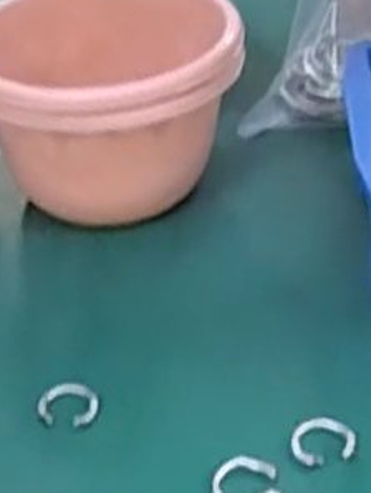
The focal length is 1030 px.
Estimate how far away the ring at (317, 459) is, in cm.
42.3
